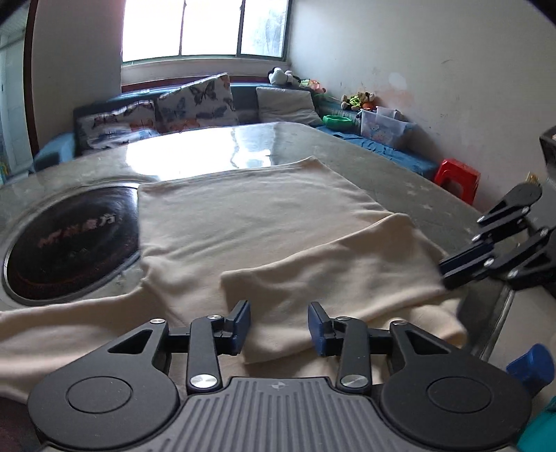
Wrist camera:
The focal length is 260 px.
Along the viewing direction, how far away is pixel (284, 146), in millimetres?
Roughly 519 mm
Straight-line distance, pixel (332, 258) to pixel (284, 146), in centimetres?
Roughly 37.6 cm
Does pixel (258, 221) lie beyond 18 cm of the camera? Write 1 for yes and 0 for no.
1
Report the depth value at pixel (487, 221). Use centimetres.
Roughly 19.3 cm
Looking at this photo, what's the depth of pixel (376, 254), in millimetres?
Roughly 226 mm
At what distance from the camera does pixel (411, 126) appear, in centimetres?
Roughly 176.4 cm
